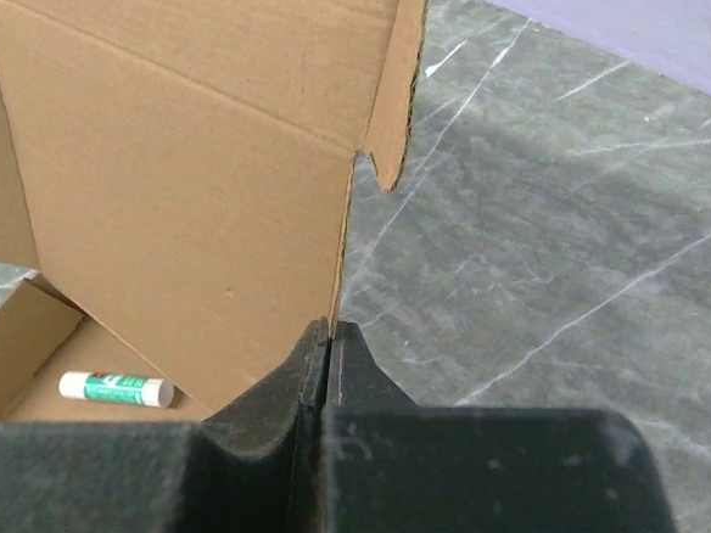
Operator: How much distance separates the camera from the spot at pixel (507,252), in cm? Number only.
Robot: 36.1
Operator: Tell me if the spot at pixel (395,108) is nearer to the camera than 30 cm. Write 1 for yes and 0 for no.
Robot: 1
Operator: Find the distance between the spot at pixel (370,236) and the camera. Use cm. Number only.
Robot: 39.2
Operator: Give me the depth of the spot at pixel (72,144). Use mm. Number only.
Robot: 266
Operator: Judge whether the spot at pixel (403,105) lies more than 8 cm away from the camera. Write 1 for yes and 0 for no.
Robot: 1
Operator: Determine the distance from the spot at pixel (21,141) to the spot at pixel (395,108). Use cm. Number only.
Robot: 25.7
